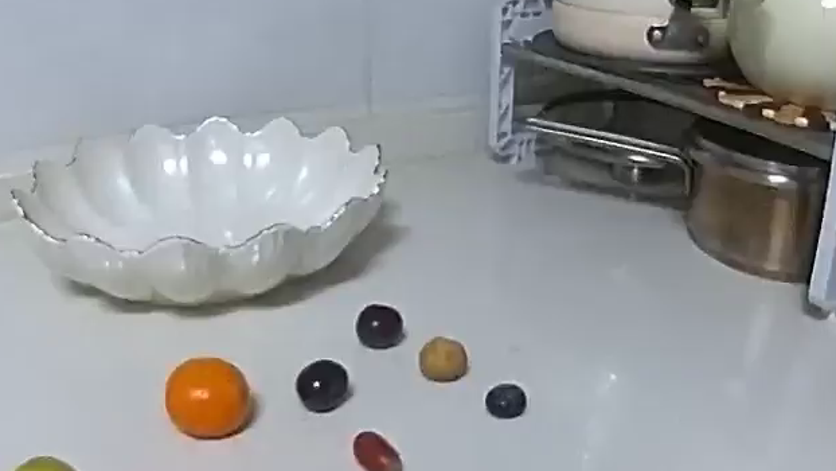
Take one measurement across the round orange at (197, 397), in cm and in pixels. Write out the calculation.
Actual span: about 4.5 cm
Edges: (165, 397), (250, 397)
Span in the image = 250 - 165 = 85 px
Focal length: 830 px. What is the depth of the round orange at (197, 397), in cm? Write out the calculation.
Depth = focal length * actual span / span in the image = 830 * 4.5 / 85 = 43.9 cm
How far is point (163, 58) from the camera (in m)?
0.739
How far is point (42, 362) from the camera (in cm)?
50.2
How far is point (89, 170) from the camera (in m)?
0.683
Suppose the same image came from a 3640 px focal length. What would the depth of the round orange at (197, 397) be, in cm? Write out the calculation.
Depth = focal length * actual span / span in the image = 3640 * 4.5 / 85 = 192.7 cm
